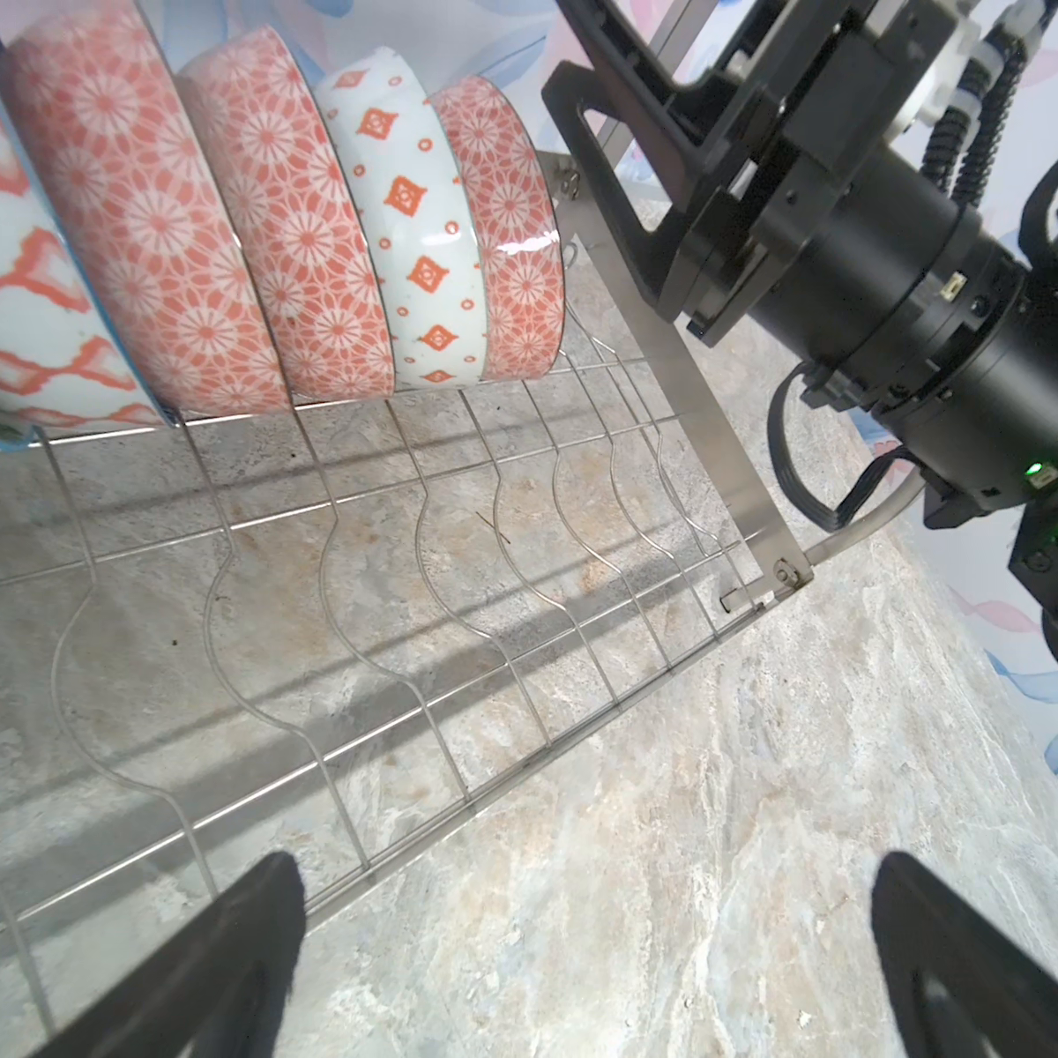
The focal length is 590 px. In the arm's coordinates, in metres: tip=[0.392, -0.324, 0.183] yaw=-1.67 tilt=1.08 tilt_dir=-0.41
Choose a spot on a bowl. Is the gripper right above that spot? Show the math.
Bowl: pixel (388, 134)
Where the gripper would land: (361, 904)
Gap right in the image ≈ -0.057 m (as if seen from straight overhead; perspective puts the point's pixel right of the landing spot)
Gap up in the image ≈ 0.203 m
Image right, in the arm's axes = (cos(yaw), sin(yaw)) = (cos(-1.67), sin(-1.67)) = (-0.099, -0.995)
Image up, in the arm's axes = (-sin(yaw), cos(yaw)) = (0.995, -0.099)
Move = gap right × image right + gap up × image up = -0.057 × (-0.099, -0.995) + 0.203 × (0.995, -0.099) = (0.208, 0.037) m
Target = tip + move = (0.392, -0.324) + (0.208, 0.037) = (0.600, -0.287) m
Distance to move = √(0.208² + 0.037²) = 0.211 m
Lined up (within 0.02 m)? 0.211 ≥ 0.02, so no
